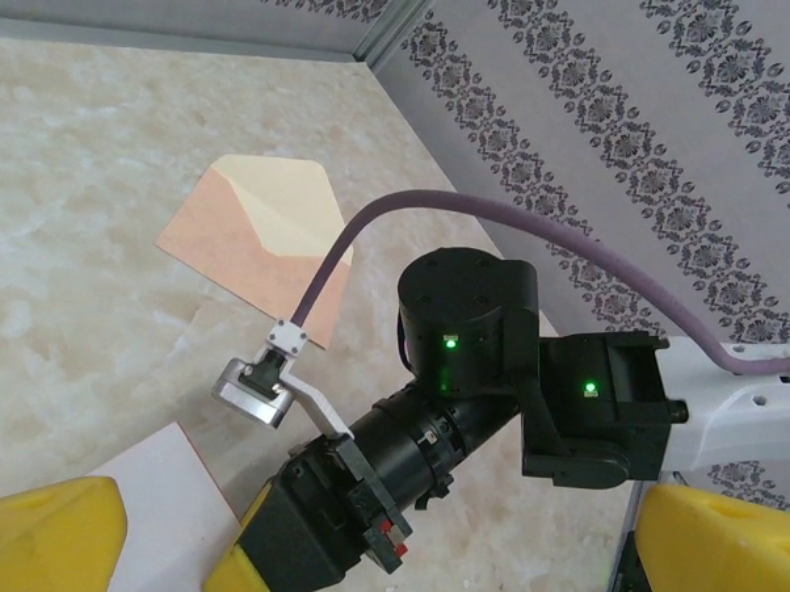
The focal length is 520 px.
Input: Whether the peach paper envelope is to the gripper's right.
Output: No
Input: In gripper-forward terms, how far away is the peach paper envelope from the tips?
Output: 38.7 cm
